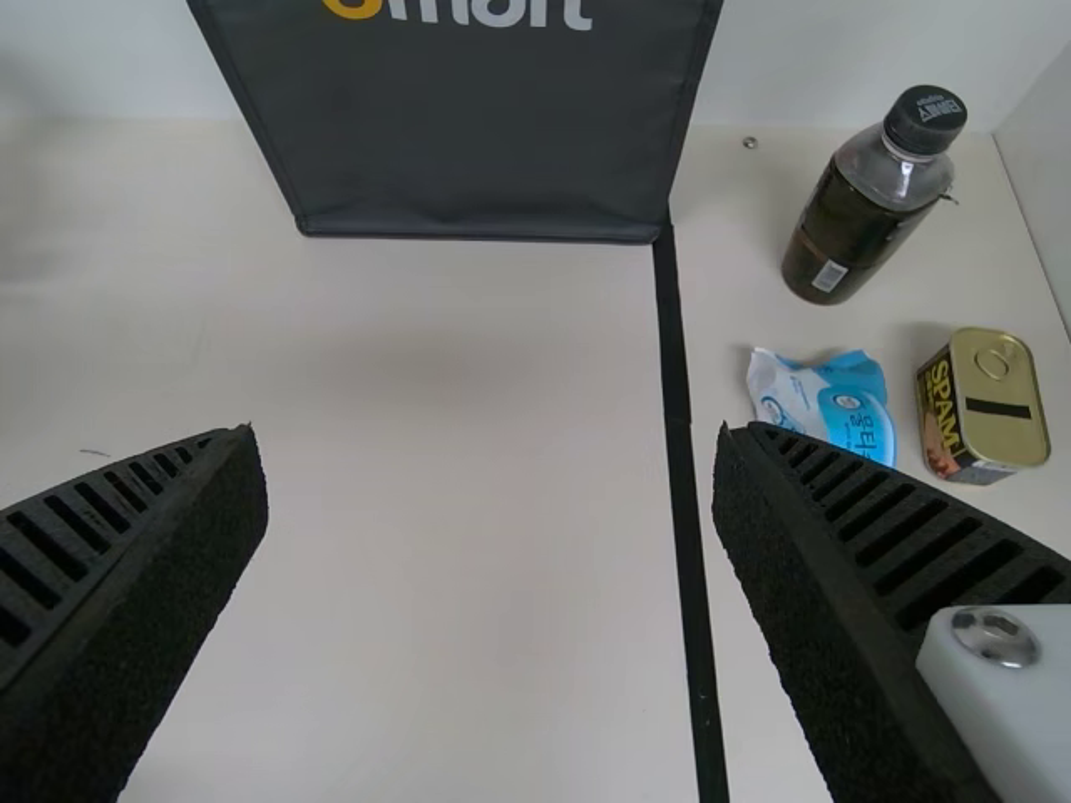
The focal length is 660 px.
<question>Along its longest axis, how long is the dark bottle?
A: 17 cm
B: 11 cm
C: 5 cm
D: 8 cm</question>
<answer>A</answer>
<question>how far between the blue-white pack at x=830, y=404 and the dark bottle at x=860, y=203
A: 8 cm
B: 22 cm
C: 13 cm
D: 37 cm</question>
<answer>C</answer>
<question>Tell me if the dark bottle would slide into a 3 cm opening without touching the sides.
A: Yes
B: No</question>
<answer>B</answer>
